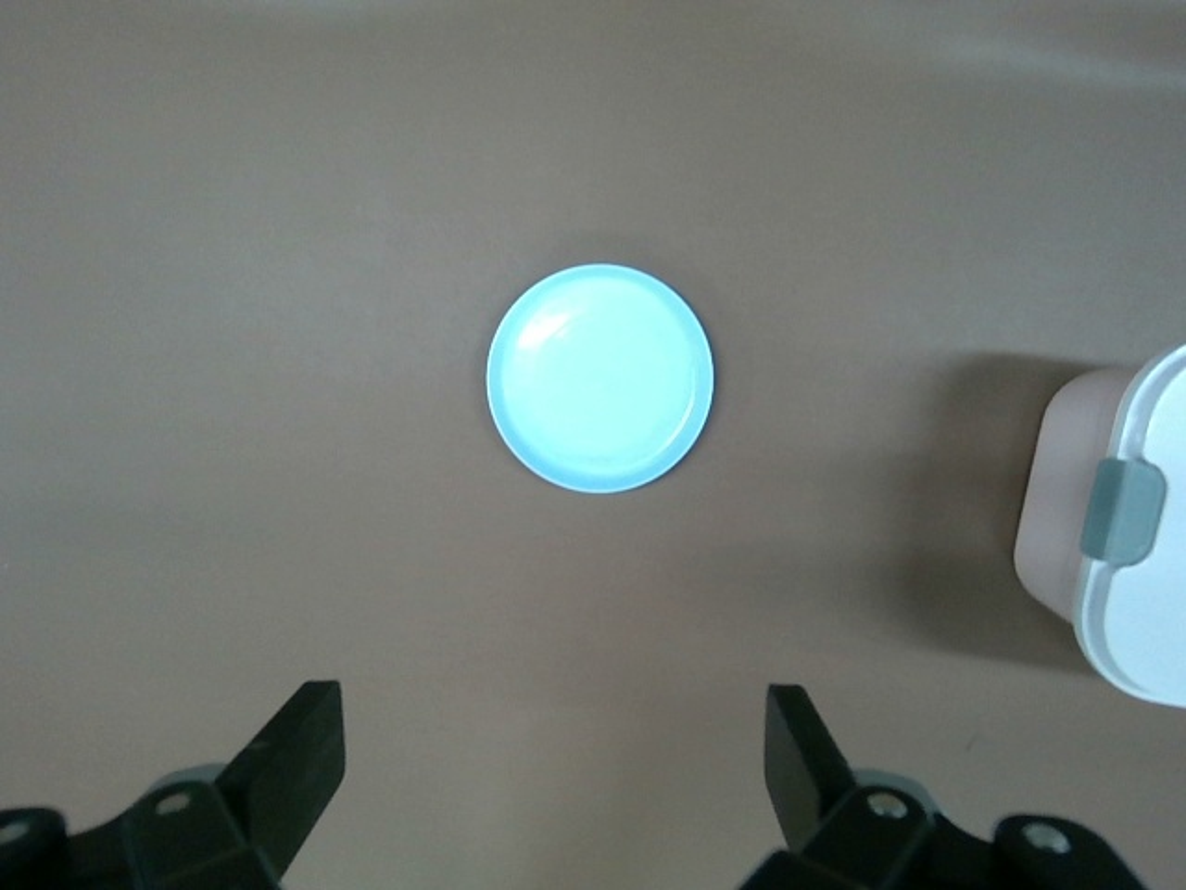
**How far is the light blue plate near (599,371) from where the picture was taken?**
23.5 in, roughly.

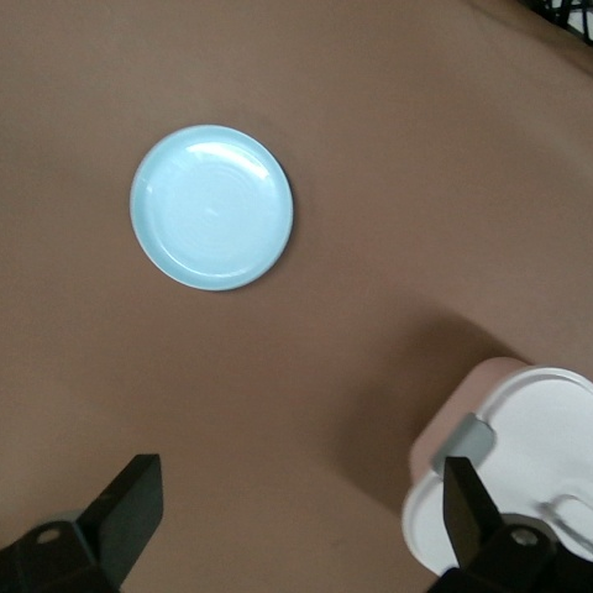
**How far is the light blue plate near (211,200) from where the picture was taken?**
21.9 in, roughly.

